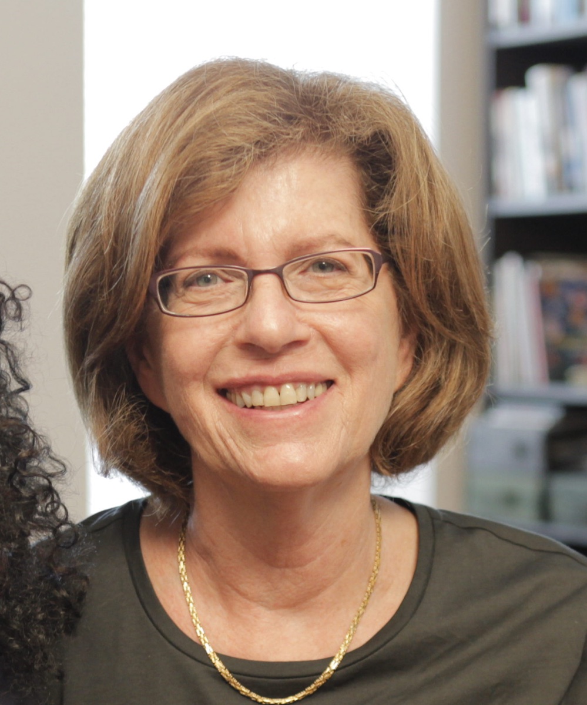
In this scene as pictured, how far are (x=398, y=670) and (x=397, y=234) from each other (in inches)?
24.4

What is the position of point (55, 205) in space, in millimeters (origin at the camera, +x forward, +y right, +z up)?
(1643, -414, 255)

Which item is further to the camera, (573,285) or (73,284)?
(573,285)

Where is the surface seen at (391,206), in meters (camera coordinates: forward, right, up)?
(1.35, 0.14, 0.21)

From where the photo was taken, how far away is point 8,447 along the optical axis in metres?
1.19

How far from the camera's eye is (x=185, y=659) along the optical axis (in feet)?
4.33

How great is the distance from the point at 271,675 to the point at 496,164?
91.9 inches

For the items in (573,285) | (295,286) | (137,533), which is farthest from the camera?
(573,285)

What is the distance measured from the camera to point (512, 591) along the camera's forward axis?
141cm

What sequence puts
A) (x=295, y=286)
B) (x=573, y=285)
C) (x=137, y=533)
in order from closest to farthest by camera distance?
(x=295, y=286)
(x=137, y=533)
(x=573, y=285)

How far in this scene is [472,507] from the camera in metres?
3.21

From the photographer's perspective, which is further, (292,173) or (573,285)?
(573,285)

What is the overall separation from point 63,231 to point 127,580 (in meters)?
0.62

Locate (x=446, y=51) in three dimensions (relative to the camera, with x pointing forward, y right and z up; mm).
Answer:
(3225, 523, 1025)

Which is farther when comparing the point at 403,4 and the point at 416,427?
the point at 403,4

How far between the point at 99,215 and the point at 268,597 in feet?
1.98

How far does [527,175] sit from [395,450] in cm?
186

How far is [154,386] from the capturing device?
1427 mm

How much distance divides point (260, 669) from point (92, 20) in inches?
55.7

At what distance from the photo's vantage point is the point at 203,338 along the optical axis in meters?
1.26

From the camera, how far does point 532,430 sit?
3.06 m

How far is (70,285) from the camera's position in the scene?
1383 mm

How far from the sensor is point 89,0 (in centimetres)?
201
